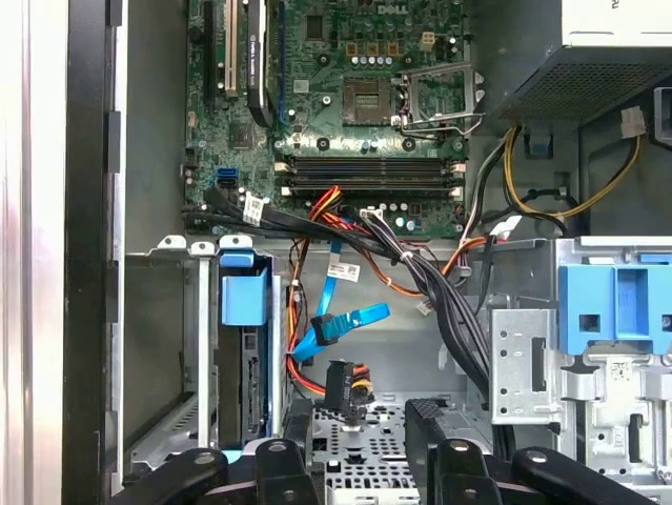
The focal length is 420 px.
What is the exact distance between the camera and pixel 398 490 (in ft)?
0.682

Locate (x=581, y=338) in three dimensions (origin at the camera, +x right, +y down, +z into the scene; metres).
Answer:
(0.124, 0.043, 0.209)

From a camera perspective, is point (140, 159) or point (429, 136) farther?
point (429, 136)

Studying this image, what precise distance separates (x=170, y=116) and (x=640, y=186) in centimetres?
35.7

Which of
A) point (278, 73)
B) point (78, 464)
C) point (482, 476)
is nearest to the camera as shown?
point (482, 476)

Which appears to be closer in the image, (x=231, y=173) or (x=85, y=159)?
(x=85, y=159)

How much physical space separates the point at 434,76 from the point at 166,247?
27.4cm

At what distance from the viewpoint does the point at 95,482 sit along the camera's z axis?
0.657ft

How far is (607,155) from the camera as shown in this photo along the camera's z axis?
13.38 inches

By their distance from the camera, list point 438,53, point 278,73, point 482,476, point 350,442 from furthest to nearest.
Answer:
point 438,53 → point 278,73 → point 350,442 → point 482,476

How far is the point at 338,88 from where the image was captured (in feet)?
1.204

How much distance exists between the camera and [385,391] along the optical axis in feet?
1.231

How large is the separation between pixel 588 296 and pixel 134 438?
0.886 ft

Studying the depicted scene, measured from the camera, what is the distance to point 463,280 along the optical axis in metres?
0.333

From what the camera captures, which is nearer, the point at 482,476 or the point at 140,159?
the point at 482,476

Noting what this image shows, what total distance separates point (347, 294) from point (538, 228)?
0.595ft

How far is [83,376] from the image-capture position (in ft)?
0.661

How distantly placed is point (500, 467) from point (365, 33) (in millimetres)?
361

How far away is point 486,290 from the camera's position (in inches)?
11.34

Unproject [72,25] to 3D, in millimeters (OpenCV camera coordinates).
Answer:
(-131, -113, 206)

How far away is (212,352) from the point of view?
0.225 metres

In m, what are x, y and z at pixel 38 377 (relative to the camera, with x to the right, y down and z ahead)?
(-0.271, 0.114, 0.373)

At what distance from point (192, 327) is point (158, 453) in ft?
0.500
